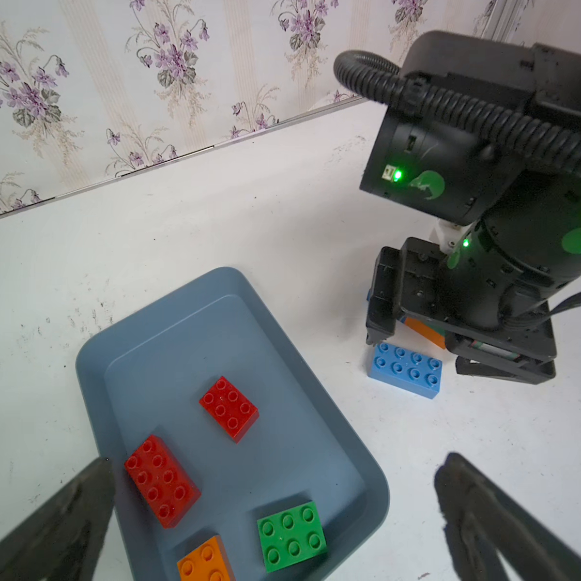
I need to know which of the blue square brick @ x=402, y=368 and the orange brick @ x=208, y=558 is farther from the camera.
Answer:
blue square brick
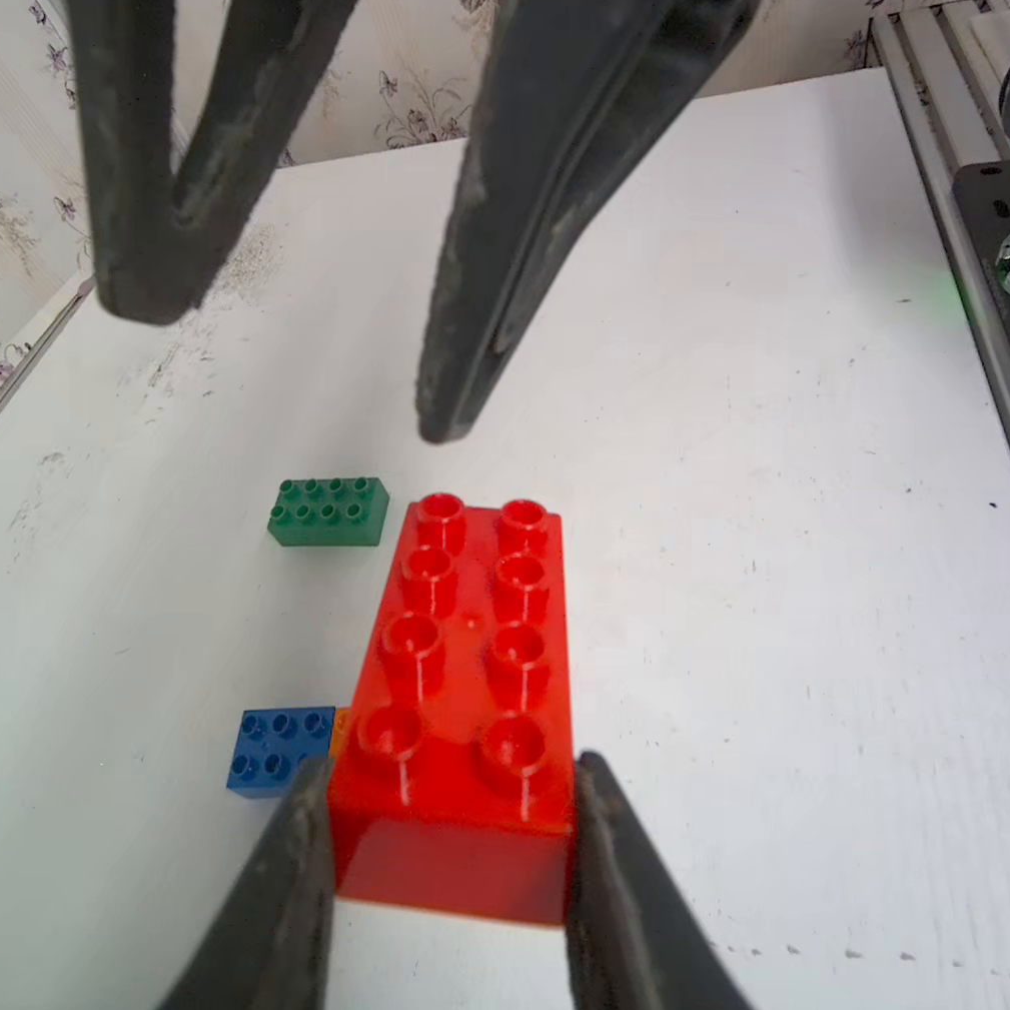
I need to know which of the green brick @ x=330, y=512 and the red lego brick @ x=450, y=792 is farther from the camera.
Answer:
green brick
